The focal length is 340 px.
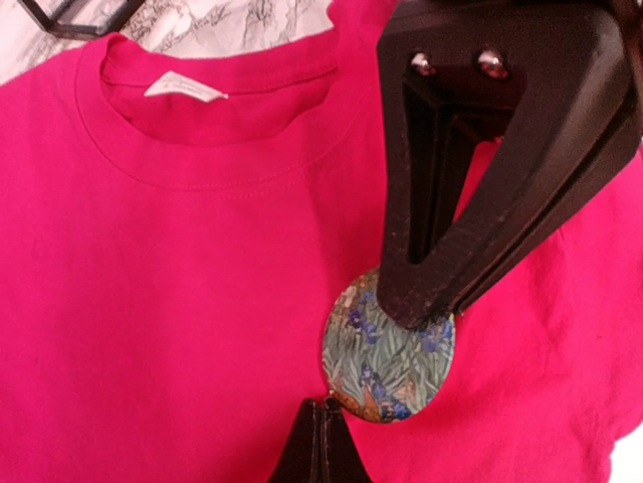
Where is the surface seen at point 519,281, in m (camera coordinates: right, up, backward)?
(0.082, -0.018, -0.122)

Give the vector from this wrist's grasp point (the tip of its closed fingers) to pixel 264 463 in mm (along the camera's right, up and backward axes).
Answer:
(-21, -34, -17)

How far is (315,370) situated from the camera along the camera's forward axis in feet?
0.388

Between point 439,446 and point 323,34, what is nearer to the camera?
point 439,446

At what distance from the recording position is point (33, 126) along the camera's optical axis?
0.477ft

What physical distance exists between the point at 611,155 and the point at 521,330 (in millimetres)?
84

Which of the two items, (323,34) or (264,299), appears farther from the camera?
(323,34)

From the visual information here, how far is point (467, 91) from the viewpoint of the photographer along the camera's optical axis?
0.073 meters

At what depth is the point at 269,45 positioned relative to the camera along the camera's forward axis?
15.3 cm

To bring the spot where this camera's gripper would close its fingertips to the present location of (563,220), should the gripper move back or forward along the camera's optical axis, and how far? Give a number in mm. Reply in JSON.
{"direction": "back", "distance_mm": 25}

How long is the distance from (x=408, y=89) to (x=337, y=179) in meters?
0.059

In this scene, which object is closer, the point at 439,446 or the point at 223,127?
the point at 439,446

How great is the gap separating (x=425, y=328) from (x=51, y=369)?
0.526 feet

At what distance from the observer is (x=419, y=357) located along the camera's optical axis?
2.87 inches

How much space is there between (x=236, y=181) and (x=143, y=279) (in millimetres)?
55

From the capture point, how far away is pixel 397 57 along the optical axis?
0.077 metres

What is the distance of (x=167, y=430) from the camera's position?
0.113 m

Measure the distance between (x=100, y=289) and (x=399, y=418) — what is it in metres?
0.126

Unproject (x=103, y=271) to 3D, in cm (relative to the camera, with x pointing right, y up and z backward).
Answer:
(-9.2, -1.5, -12.7)

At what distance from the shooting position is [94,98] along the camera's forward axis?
14.4cm

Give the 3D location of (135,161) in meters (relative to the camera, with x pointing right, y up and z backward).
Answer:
(-0.083, 0.034, -0.137)

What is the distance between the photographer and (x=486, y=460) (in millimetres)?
107

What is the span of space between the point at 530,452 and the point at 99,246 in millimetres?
207

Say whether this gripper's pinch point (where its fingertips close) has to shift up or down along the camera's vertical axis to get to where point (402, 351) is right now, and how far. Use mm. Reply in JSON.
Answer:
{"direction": "up", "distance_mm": 25}

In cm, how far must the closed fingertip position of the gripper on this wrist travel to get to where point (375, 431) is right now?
3.5
